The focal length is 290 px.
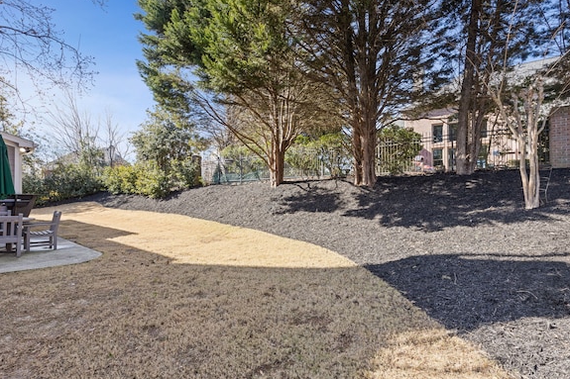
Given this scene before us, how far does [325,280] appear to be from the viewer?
13.1 feet

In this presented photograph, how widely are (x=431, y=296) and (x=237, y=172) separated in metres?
11.6

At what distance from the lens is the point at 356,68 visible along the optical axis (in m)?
8.45

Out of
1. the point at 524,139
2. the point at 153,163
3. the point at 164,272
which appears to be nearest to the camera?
the point at 164,272

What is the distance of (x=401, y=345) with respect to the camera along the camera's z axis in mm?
2339

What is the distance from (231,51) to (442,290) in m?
6.89

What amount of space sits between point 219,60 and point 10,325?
6.32 m

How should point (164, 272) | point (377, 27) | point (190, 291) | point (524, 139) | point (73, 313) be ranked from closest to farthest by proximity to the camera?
point (73, 313) < point (190, 291) < point (164, 272) < point (524, 139) < point (377, 27)

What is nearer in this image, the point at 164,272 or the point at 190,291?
the point at 190,291

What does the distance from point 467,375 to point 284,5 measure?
7292 mm

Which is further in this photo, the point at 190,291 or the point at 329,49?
the point at 329,49

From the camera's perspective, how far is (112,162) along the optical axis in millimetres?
24944

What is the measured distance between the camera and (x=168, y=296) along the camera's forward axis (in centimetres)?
341

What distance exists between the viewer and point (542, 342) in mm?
2195

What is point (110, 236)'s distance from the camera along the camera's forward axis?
732cm

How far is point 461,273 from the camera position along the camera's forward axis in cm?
368

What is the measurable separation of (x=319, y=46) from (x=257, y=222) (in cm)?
508

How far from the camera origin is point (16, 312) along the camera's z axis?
2.90 m

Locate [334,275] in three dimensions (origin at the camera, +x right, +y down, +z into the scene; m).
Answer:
(0.72, 1.26, 4.19)

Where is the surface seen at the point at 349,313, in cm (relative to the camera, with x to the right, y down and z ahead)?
(66, 128, 295)

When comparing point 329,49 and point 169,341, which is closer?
point 169,341

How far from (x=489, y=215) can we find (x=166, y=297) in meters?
5.91

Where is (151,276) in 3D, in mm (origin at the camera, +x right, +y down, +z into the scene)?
(-1934, 1263, 4139)
